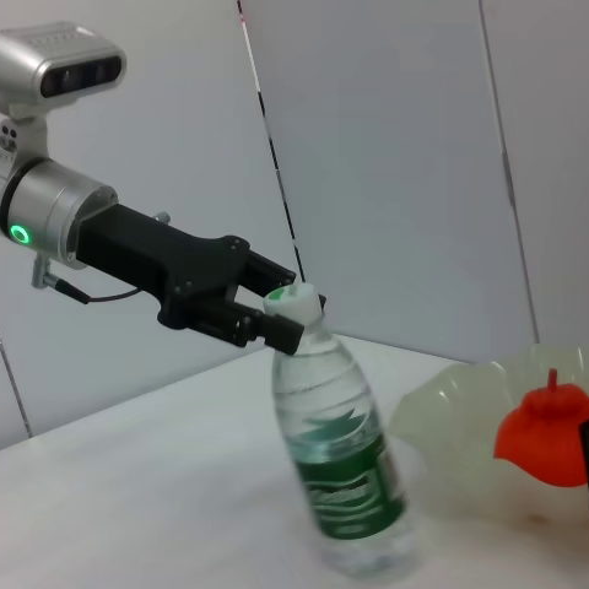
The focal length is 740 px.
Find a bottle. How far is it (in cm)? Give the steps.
Position in the image: (325, 410)
Opposite edges: (287, 447), (379, 418)
Size in the image = sqrt((379 - 287)**2 + (447 - 418)**2) = 96 px
Real size ~ 5.9 cm
Distance from the camera = focal length * real size / size in the image = 740 * 5.9 / 96 = 45.5 cm
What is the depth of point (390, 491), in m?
0.47
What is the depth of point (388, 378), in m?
0.79
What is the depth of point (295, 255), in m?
1.02
